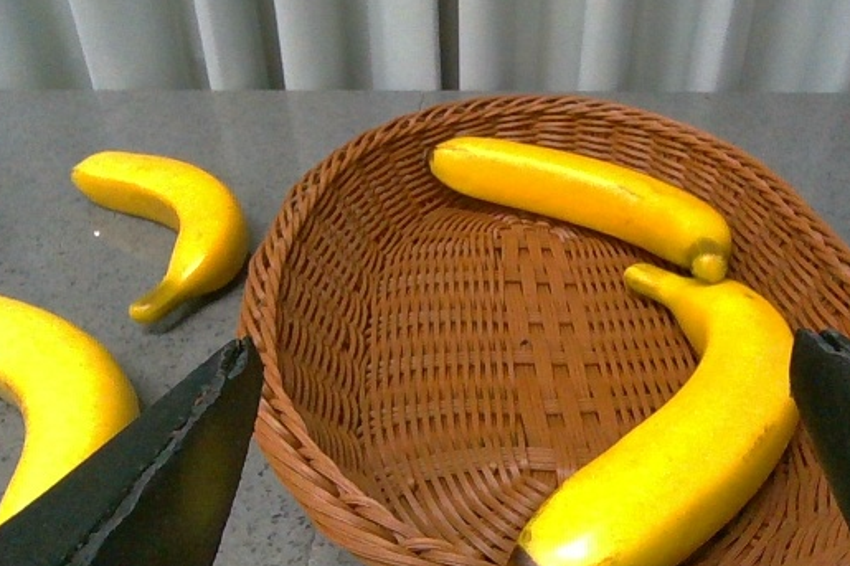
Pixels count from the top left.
<question>If a depth image from this camera shows near things brighter, would the curved banana near (647, 500) appear darker than the straight banana near (601, 195)?</question>
<answer>no</answer>
<question>A person stands in front of the camera, facing it. Which of their hands, right or left, is nearer to the straight banana near (601, 195)?</question>
<answer>left</answer>
